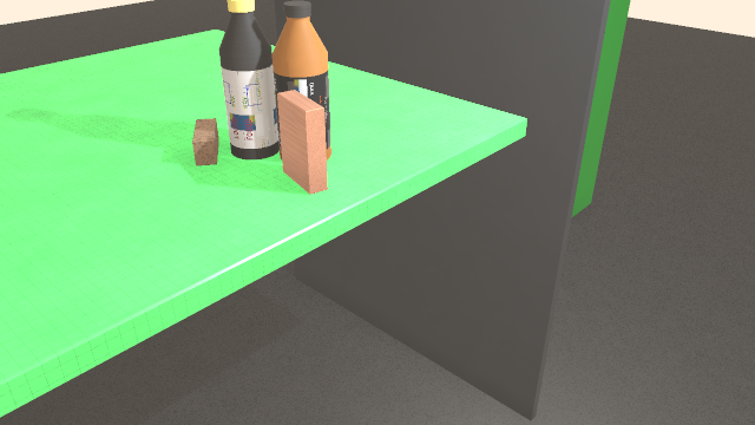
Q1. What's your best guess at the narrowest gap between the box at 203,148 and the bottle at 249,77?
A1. 1.6 centimetres

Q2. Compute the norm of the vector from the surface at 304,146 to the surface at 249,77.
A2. 12.3 centimetres

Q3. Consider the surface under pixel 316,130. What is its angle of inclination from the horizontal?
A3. 90°

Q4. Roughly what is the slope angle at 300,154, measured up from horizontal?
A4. 90°

